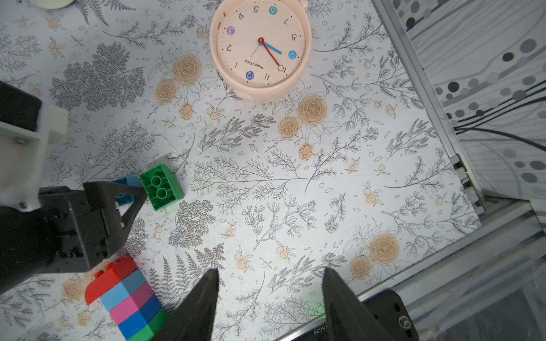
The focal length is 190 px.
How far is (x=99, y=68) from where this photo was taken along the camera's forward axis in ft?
0.879

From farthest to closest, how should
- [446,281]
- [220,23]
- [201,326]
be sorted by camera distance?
[446,281] > [220,23] > [201,326]

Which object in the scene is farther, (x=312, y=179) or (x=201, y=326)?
(x=312, y=179)

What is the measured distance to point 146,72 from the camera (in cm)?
26.8

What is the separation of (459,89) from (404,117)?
108mm

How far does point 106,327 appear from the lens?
25.9 centimetres

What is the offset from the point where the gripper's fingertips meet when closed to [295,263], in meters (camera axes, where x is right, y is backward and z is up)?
(0.034, -0.165, -0.068)

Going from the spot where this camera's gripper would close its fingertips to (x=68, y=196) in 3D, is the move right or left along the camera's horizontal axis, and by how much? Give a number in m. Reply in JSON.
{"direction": "left", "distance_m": 0.164}

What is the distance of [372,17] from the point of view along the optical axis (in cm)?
26.9

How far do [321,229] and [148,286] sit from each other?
24.5 cm

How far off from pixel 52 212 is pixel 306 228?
0.835ft

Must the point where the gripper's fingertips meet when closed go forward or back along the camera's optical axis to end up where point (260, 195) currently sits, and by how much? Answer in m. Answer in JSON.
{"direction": "forward", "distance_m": 0.168}

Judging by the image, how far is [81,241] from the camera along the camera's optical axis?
0.525 ft

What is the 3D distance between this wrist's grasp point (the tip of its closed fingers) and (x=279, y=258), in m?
0.177

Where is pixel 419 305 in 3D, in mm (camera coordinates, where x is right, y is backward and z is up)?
(202, -258, -171)

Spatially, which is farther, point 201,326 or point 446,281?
point 446,281

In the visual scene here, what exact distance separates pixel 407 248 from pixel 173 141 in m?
0.351

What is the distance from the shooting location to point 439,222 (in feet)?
0.862

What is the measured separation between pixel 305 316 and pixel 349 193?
0.542 feet

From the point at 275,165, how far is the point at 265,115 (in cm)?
6.6

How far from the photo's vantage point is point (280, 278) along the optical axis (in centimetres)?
26.0

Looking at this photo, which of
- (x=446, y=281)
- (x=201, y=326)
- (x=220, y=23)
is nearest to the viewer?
(x=201, y=326)

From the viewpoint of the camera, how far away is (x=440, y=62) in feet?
0.961

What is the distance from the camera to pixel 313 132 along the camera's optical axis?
0.265 metres

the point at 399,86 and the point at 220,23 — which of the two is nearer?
the point at 220,23

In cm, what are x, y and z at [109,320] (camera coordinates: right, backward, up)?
(-21.8, -25.9, -19.0)

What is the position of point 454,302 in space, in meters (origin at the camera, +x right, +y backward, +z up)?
(0.248, -0.258, -0.166)
